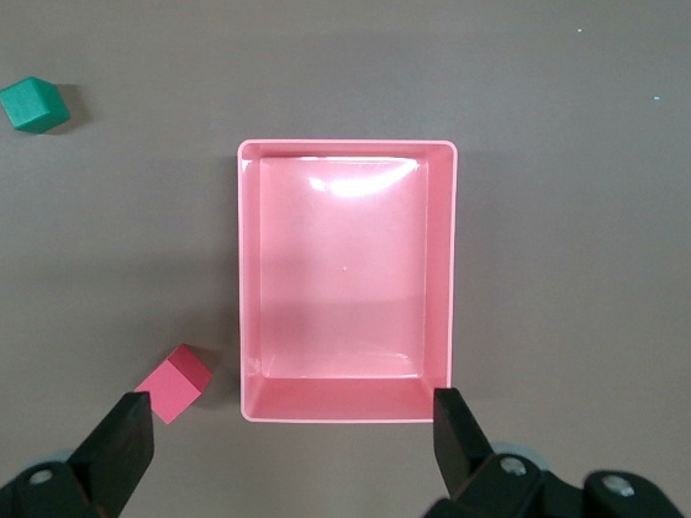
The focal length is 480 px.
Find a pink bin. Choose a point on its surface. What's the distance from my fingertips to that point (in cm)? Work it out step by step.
Where the fingertips would meet: pixel (293, 397), depth: about 16.4 cm
Pink bin: pixel (348, 218), depth: about 62.0 cm
Forward = object depth - fingertip depth = 62.0 - 16.4 = 45.6 cm
Right of the fingertips: about 4.1 cm
Down from the fingertips: about -6.6 cm
Straight-line distance = sqrt(forward^2 + right^2 + down^2) = sqrt(45.6^2 + 4.1^2 + (-6.6)^2) = 46.3 cm
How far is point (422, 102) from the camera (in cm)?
60.7
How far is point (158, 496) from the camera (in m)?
0.657
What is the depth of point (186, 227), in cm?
62.4
